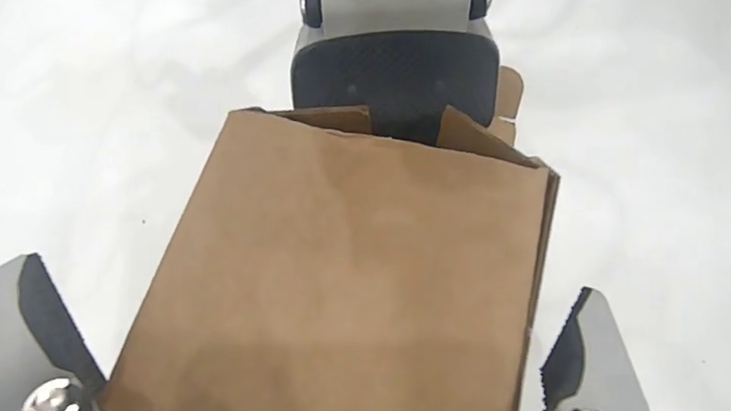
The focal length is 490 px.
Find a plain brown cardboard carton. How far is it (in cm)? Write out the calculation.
Position in the image: (334, 317)
Opposite edges: (176, 229), (527, 345)
Span in pixels = √((527 - 176)² + (345 - 229)²) = 370 px
Actual span ≈ 8.2 cm
Depth = focal length · actual span / span in pixels = 490 · 8.2 / 370 = 10.9 cm
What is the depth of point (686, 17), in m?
0.23
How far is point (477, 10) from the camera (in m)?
0.13
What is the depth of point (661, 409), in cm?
16.0
